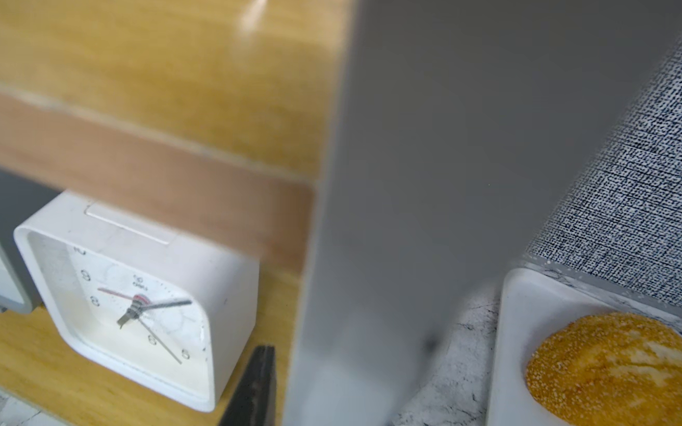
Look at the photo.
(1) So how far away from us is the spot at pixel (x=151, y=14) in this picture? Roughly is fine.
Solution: Approx. 6 centimeters
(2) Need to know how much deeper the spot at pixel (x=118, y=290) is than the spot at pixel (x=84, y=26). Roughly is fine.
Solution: Approx. 9 centimeters
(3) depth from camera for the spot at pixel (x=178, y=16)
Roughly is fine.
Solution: Approx. 6 centimeters
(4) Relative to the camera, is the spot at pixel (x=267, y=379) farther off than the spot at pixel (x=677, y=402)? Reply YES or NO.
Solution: NO
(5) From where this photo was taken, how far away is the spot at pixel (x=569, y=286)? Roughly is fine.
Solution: Approx. 46 centimeters
